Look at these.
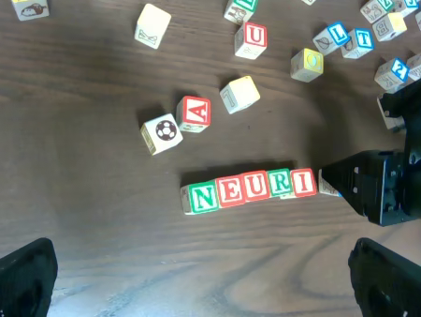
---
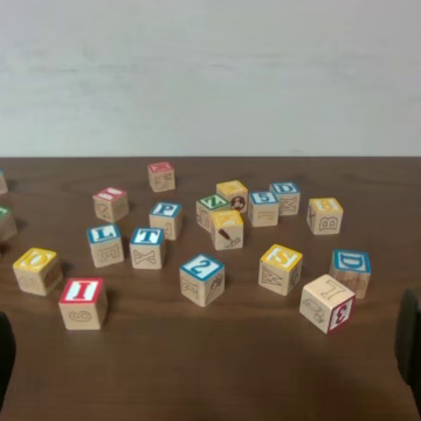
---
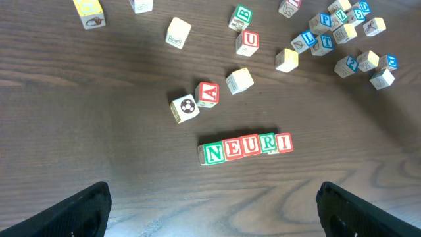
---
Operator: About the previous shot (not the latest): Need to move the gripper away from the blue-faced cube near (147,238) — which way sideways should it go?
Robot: Right
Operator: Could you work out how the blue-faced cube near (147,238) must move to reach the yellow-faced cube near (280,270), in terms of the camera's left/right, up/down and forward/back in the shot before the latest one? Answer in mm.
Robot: Right by 123 millimetres, down by 25 millimetres, back by 38 millimetres
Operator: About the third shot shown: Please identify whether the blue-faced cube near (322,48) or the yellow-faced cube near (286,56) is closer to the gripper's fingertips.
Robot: The yellow-faced cube
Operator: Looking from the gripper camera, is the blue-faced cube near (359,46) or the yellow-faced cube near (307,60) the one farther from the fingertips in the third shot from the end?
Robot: The blue-faced cube
